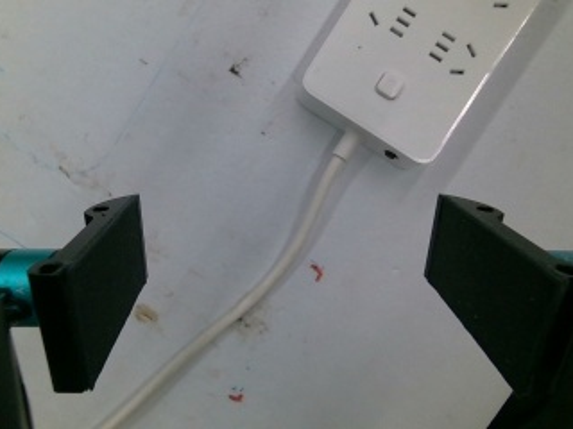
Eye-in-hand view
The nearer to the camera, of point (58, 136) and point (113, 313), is point (113, 313).
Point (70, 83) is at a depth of 23 centimetres.
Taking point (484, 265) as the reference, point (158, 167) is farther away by 15 centimetres.
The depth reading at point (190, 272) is 24 centimetres.
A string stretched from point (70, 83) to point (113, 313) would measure 21 centimetres.
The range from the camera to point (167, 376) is 24 centimetres.
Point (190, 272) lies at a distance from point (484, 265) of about 18 centimetres.
